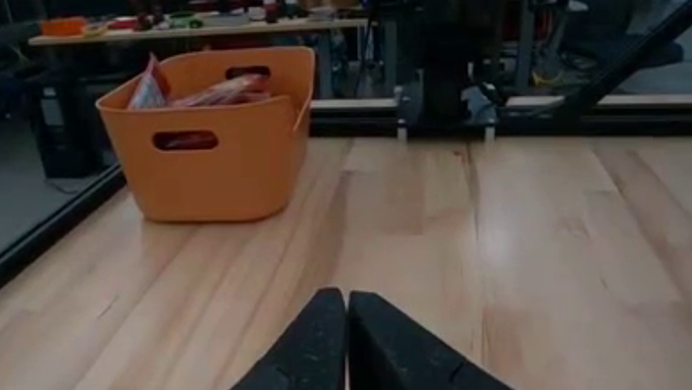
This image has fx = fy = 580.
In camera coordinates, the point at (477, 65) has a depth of 28.9 inches.
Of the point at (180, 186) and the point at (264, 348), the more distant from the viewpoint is the point at (180, 186).
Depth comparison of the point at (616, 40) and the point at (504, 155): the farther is the point at (616, 40).
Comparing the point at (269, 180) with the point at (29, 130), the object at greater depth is the point at (29, 130).
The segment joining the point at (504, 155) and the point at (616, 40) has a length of 130.6 inches.
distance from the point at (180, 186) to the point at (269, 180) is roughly 3.3 inches
